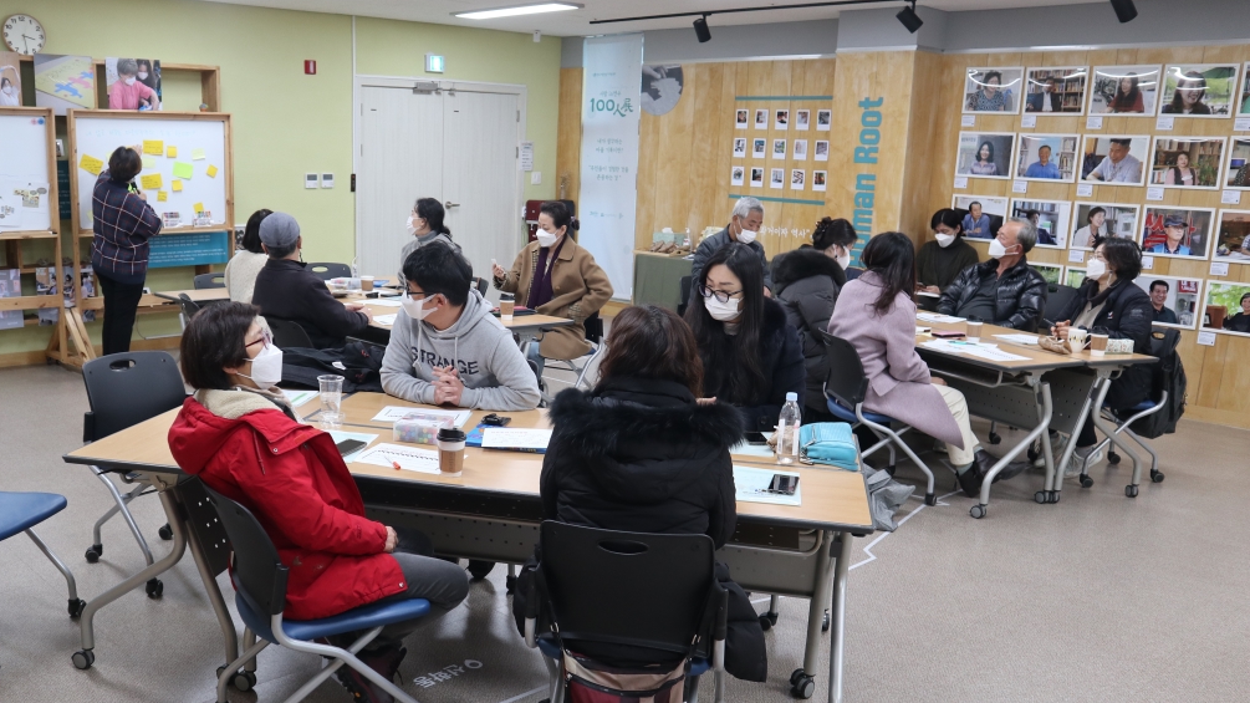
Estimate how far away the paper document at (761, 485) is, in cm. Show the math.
Edges: (733, 482), (800, 488)
Actual size ≈ 19.0 cm
Size in the image = √((800 − 733)² + (488 − 482)²) = 67 px
Focal length ≈ 1090 px
Distance from the camera = focal length × actual size ÷ size in the image = 1090 × 19.0 ÷ 67 = 309.1 cm
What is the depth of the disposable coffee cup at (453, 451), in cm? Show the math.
Edges: (451, 428), (451, 475)
Actual size ≈ 13.8 cm
Size in the image = 475 − 428 = 47 px
Distance from the camera = focal length × actual size ÷ size in the image = 1090 × 13.8 ÷ 47 = 320.0 cm
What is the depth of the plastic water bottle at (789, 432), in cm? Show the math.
Edges: (791, 391), (785, 464)
Actual size ≈ 22.5 cm
Size in the image = √((791 − 785)² + (464 − 391)²) = 73 px
Distance from the camera = focal length × actual size ÷ size in the image = 1090 × 22.5 ÷ 73 = 336.0 cm
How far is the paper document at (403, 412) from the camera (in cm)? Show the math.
Edges: (377, 413), (468, 418)
Actual size ≈ 32.2 cm
Size in the image = √((468 − 377)² + (418 − 413)²) = 91 px
Distance from the camera = focal length × actual size ÷ size in the image = 1090 × 32.2 ÷ 91 = 385.7 cm
